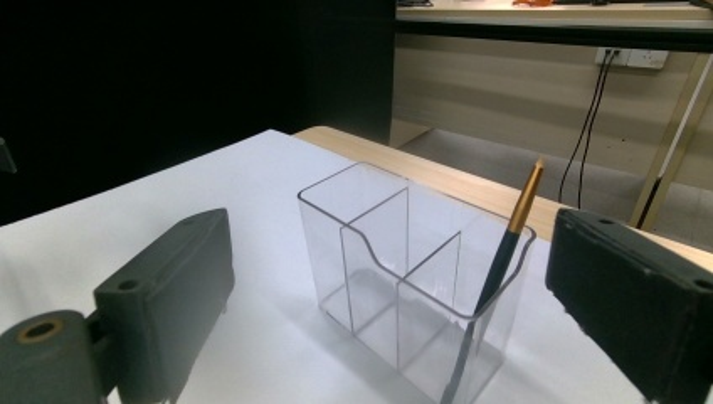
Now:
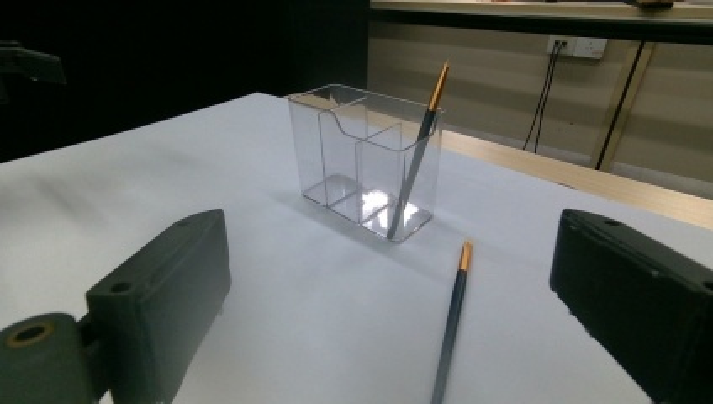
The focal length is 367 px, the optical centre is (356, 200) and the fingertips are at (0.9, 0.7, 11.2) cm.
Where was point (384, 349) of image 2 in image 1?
out of view
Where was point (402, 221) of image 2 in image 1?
[464, 379]
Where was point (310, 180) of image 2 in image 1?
[328, 280]
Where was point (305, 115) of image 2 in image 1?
[319, 223]
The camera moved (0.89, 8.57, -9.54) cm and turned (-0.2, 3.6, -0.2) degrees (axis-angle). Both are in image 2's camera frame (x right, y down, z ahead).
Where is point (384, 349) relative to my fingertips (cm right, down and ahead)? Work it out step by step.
Same point in image 1: out of view, so can't triangulate
Estimated depth: about 22.1 cm
Right of the camera = (x - centre x) * depth / focal length = (384 - 356) * 22.1 / 367 = 1.7 cm
Down from the camera = (y - centre y) * depth / focal length = (349 - 200) * 22.1 / 367 = 9.0 cm
Offset = (right, down, depth) - fingertips = (1.7, 9.0, 22.1) - (0.9, 0.7, 11.2) = (0.8, 8.3, 10.9) cm
Between the fingers? no
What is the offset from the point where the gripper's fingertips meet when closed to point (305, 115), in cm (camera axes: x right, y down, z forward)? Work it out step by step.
Same point in image 1: (319, 223)
Lens distortion: small
Without the rotation = (319, 223) rotated by (0.2, -3.6, 0.2) degrees = (295, 222)
Shift in y = 222 - 115 = 107 px
Pixels from centre = 222 - 200 = 22 px
Depth = (focal length * move down - pixels from centre * move ahead) / shift = (367 * 8.57 - 22 * (-9.54)) / 107 = (3145.19 - (-209.88)) / 107 = 3355.07 / 107 = 31.4 cm
Right of the camera = (x - centre x) * depth / focal length = (305 - 356) * 31.4 / 367 = -4.4 cm
Down from the camera = (y - centre y) * depth / focal length = (115 - 200) * 31.4 / 367 = -7.3 cm
Offset = (right, down, depth) - fingertips = (-4.4, -7.3, 31.4) - (0.9, 0.7, 11.2) = (-5.3, -8.0, 20.2) cm
Between the fingers? no
